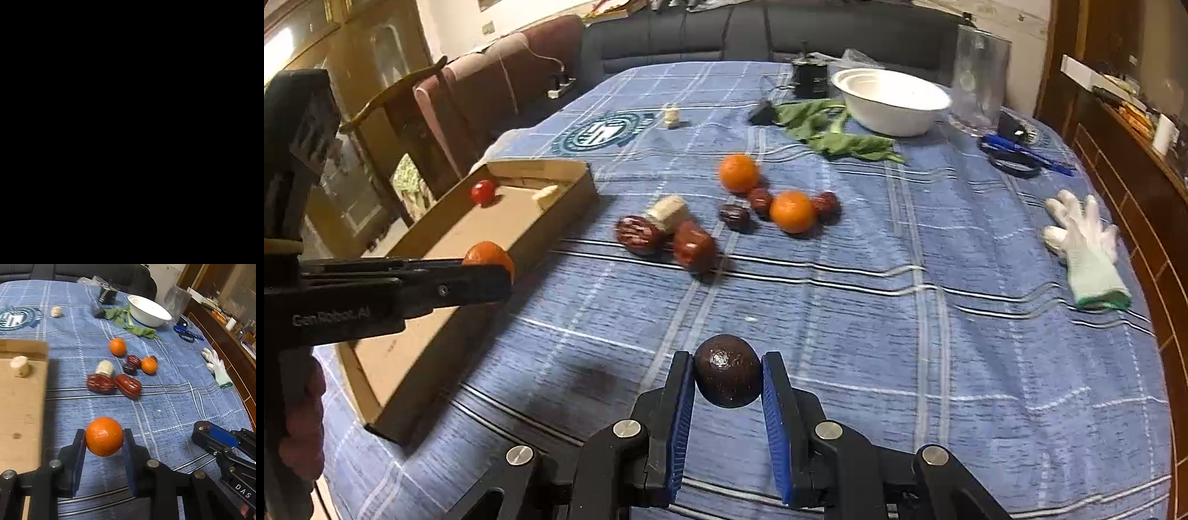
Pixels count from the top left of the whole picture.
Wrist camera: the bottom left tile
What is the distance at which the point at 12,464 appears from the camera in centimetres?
12.6

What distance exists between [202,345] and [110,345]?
0.400m

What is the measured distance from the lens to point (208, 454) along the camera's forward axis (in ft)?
0.825

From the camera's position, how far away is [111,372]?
0.246m

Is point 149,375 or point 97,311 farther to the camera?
point 97,311

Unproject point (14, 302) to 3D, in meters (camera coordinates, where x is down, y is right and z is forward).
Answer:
(-0.256, -0.305, 0.302)

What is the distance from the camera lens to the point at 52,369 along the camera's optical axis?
0.754 ft

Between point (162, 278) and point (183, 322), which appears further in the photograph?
point (162, 278)

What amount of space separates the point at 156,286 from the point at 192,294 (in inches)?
16.92

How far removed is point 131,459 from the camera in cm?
8.5

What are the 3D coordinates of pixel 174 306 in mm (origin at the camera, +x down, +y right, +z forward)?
(-308, 180, 500)

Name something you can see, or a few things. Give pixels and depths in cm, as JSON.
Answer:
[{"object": "bench", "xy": [169, 411], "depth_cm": 27.5}]

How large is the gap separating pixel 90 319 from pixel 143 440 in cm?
30.6

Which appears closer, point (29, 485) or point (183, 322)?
point (29, 485)

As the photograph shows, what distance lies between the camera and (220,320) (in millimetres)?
760

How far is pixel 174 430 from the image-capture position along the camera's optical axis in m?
0.253

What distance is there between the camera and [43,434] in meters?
0.168

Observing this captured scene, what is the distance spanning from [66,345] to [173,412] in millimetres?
229
